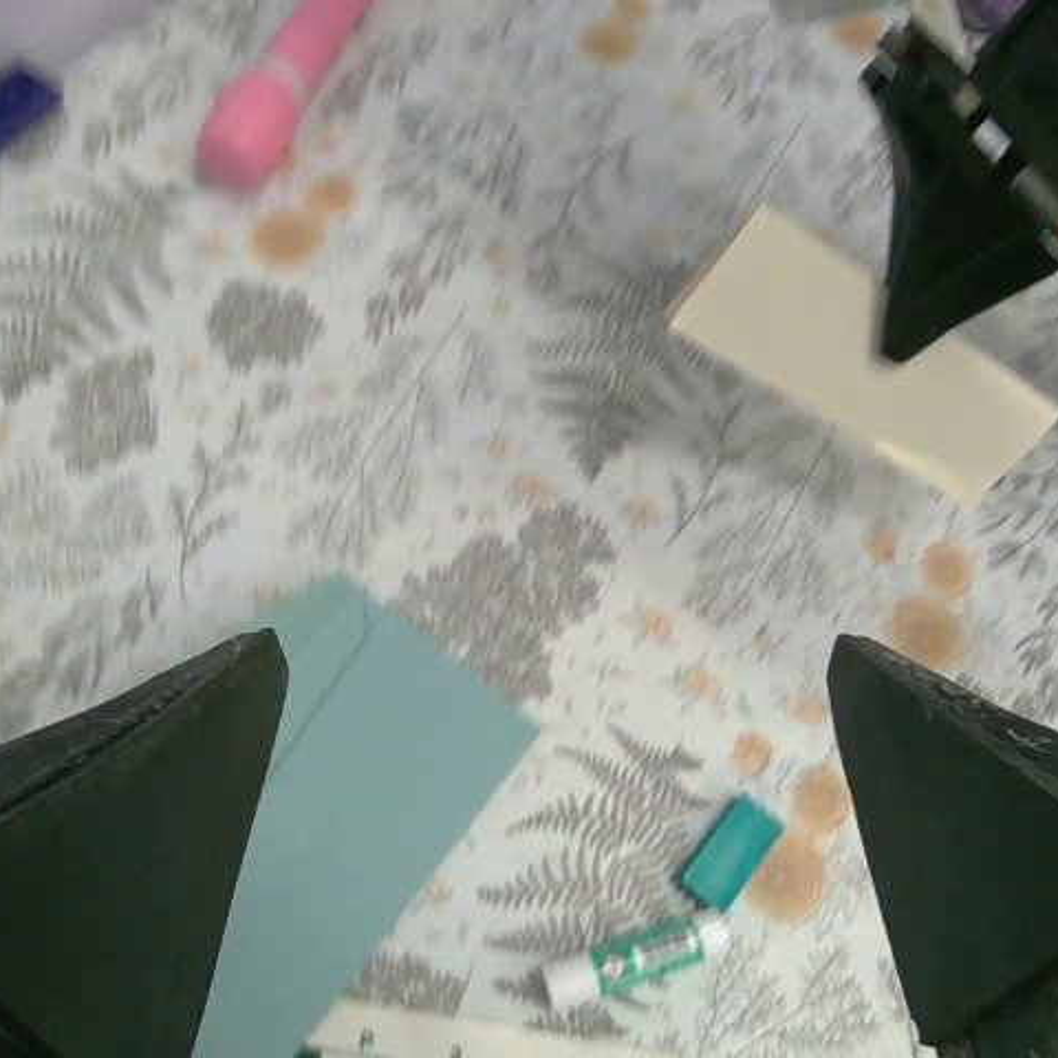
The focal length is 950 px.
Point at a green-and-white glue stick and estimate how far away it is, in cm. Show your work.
Position in the image: (651, 953)
Opposite edges: (546, 989), (726, 929)
Size in the image = √((726 - 546)² + (989 - 929)²) = 190 px
True size ≈ 8.1 cm
Distance from the camera = focal length × true size / size in the image = 950 × 8.1 / 190 = 40.5 cm
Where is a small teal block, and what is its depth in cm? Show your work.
Position in the image: (741, 838)
Opposite edges: (699, 901), (761, 810)
Size in the image = √((761 - 699)² + (901 - 810)²) = 110 px
True size ≈ 5.0 cm
Distance from the camera = focal length × true size / size in the image = 950 × 5.0 / 110 = 43.2 cm
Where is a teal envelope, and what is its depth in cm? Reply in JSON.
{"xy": [397, 748], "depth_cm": 43.6}
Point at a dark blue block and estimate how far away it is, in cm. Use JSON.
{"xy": [16, 100], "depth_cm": 53.3}
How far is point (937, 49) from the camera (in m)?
0.340
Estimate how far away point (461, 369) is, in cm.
51.8
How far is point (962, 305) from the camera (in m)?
0.392
